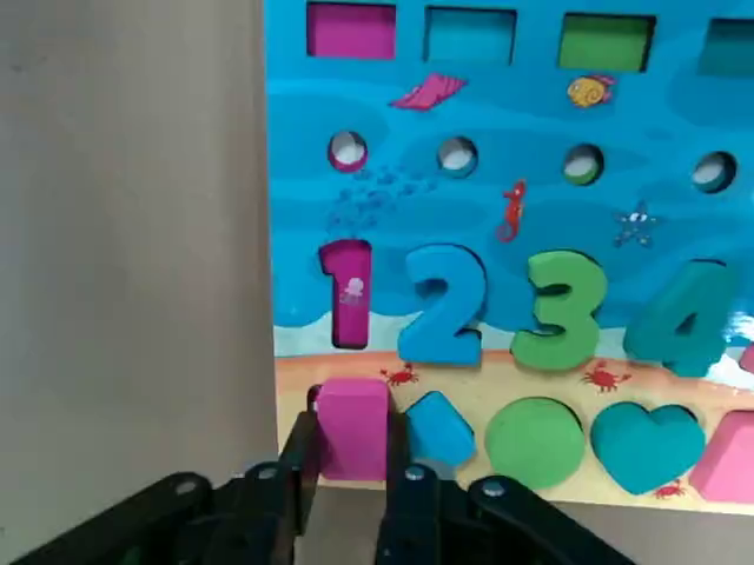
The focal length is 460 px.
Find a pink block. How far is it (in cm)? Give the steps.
Pixel: (351, 405)
Edges: (353, 378), (353, 479)
Span in the image = 479 − 378 = 101 px
Real span ≈ 3.2 cm
Depth = focal length × real span ÷ span in the image = 460 × 3.2 ÷ 101 = 14.6 cm
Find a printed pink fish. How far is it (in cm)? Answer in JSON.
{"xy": [438, 87], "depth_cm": 12.5}
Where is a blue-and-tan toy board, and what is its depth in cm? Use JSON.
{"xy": [511, 183], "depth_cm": 13.3}
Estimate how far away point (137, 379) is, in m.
0.168
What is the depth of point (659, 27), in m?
0.118
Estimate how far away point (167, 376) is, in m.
0.167
